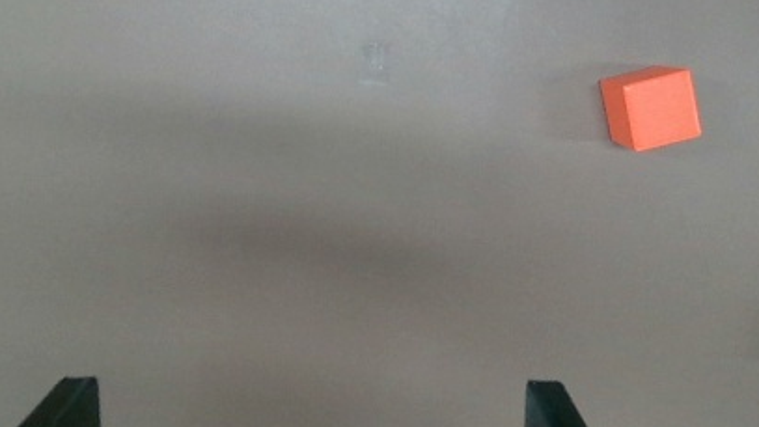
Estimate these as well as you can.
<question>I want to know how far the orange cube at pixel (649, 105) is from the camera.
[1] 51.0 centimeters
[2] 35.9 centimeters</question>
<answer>1</answer>
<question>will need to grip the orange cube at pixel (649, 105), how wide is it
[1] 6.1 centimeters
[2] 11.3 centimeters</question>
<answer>1</answer>
